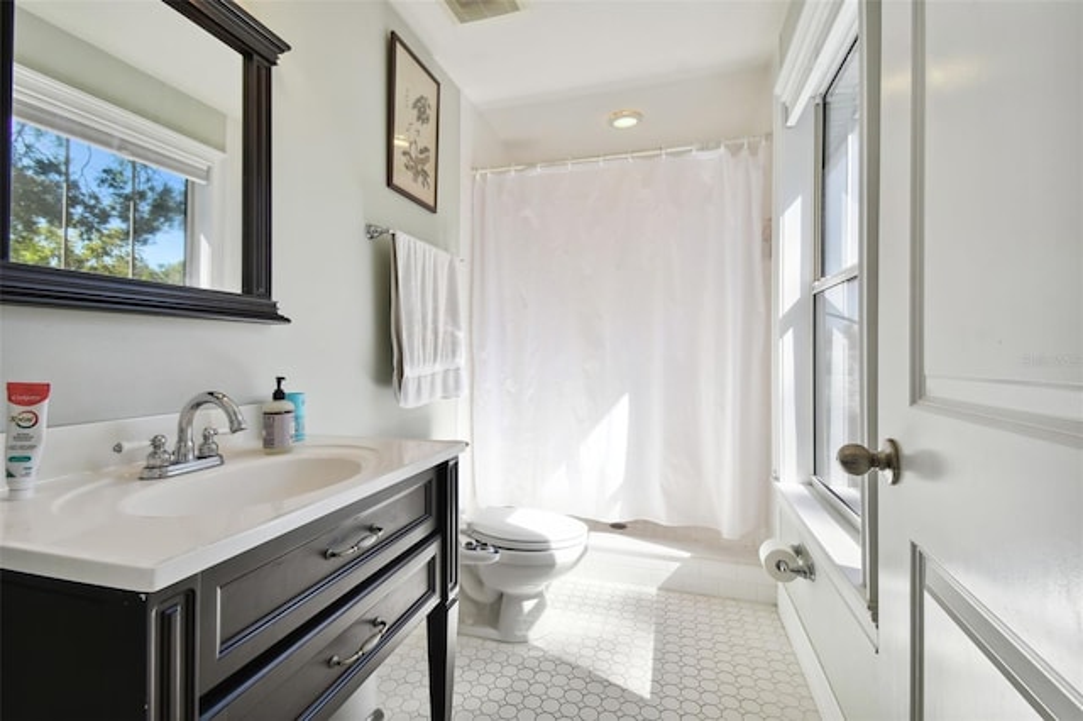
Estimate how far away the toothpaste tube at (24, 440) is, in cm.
70.3
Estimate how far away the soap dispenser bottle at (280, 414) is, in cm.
110.2
